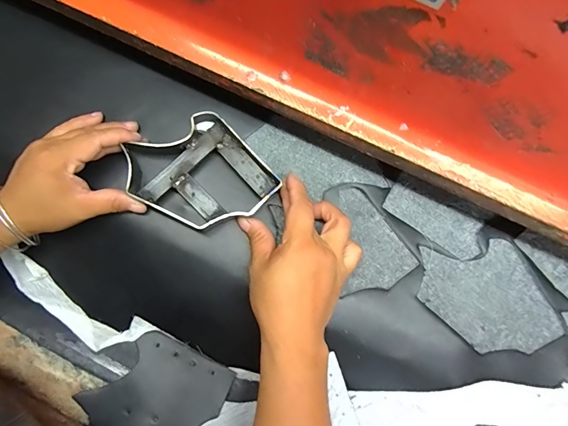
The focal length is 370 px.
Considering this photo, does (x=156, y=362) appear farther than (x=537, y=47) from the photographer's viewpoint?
Yes

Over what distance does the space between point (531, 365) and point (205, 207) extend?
0.33 metres

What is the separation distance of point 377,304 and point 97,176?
29.3 centimetres

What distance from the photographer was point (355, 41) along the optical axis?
0.24 m

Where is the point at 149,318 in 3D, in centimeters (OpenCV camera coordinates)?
(-13.7, 10.6, 36.3)

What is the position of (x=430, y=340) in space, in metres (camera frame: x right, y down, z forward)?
(0.134, 0.117, 0.360)

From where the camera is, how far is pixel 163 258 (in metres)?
0.36

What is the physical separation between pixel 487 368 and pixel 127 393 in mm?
333

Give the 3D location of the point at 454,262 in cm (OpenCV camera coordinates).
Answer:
(16.2, 4.7, 37.4)

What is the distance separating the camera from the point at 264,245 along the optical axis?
0.33m

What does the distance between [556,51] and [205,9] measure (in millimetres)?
238

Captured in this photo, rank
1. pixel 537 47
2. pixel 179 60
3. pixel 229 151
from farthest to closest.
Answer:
pixel 229 151
pixel 179 60
pixel 537 47

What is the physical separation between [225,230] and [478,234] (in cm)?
24.8

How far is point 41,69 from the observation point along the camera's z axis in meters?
0.36

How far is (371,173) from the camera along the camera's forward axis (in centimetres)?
37.9

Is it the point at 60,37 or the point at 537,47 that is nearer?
the point at 537,47

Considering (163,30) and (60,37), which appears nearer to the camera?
(163,30)

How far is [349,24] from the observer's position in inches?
8.94

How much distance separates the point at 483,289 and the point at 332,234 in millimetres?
162

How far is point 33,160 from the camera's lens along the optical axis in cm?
29.1

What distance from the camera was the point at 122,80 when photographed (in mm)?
374

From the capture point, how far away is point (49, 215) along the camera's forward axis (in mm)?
308

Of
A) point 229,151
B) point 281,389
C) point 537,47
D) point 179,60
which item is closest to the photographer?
point 537,47
